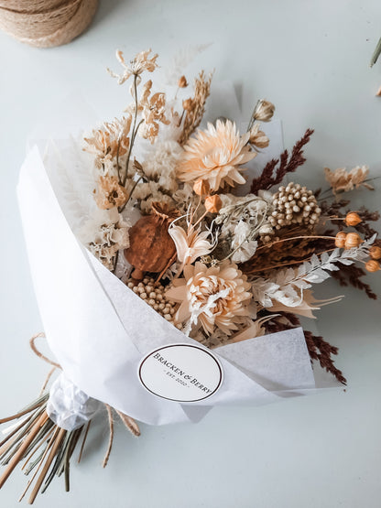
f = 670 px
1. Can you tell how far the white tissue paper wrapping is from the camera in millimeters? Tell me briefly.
Close to 384 mm.
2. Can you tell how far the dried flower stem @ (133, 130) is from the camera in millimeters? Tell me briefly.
Close to 389 mm.
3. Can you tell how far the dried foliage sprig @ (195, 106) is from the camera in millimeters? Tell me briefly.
Close to 430 mm.
